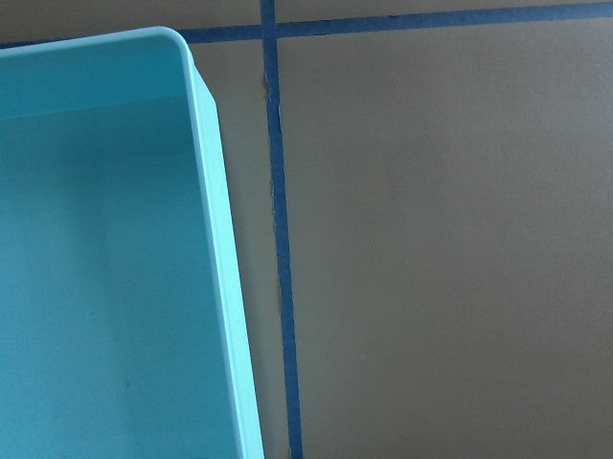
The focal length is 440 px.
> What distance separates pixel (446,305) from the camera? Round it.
33 centimeters.
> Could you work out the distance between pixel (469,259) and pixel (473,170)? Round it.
7 centimeters.
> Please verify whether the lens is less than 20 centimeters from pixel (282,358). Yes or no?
No.
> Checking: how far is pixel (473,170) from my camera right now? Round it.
33 centimeters.
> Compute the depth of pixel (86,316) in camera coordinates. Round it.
34 centimeters.
